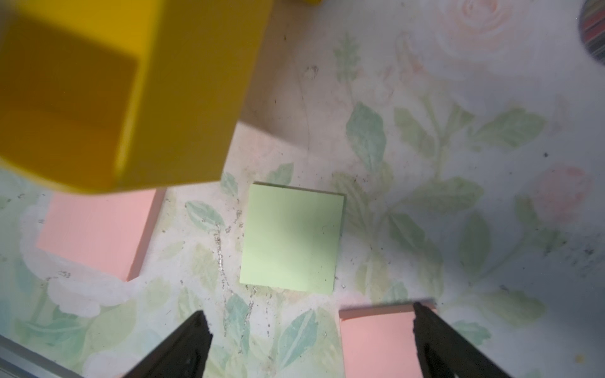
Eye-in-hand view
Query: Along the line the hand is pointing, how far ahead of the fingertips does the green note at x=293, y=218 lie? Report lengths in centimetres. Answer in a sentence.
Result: It's 8.8cm.
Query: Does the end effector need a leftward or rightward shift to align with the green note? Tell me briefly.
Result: Confirmed: left.
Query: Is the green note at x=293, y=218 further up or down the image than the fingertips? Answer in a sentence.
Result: The green note at x=293, y=218 is further up in the image.
